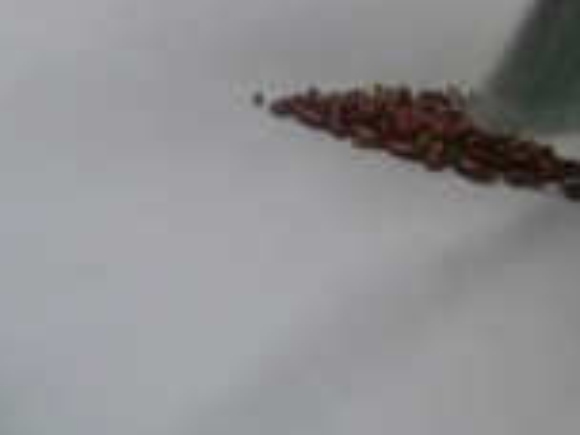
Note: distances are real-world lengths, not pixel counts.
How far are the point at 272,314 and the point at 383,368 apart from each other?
3.7cm

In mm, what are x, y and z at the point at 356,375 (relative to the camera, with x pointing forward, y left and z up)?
(245, -19, -46)

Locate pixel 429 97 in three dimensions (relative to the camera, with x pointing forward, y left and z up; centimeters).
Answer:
(37.5, -6.2, 5.4)

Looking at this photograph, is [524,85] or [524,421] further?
[524,85]

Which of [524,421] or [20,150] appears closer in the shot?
[524,421]

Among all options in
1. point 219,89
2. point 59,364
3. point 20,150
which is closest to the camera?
point 59,364

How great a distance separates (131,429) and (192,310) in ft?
0.153

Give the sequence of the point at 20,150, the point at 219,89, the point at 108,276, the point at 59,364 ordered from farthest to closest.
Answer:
the point at 219,89 > the point at 20,150 > the point at 108,276 > the point at 59,364

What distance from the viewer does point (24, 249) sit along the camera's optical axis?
0.261 m

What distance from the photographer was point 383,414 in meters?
0.236

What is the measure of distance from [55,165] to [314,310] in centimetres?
11.0

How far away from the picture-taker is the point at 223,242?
280 mm

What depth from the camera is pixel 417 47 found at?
0.417 metres

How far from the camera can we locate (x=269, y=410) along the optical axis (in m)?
0.230

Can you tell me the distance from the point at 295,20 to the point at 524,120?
0.176 metres

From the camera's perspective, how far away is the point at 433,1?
18.34 inches

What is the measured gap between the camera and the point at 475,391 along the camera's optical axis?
0.816 ft

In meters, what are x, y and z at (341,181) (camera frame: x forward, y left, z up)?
(0.318, -0.019, 0.014)

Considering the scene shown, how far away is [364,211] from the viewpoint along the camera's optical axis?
30.6 cm

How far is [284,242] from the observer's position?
28.5 centimetres

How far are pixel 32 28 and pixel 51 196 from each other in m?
0.126

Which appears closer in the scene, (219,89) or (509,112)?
(509,112)

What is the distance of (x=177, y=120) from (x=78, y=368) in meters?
0.132
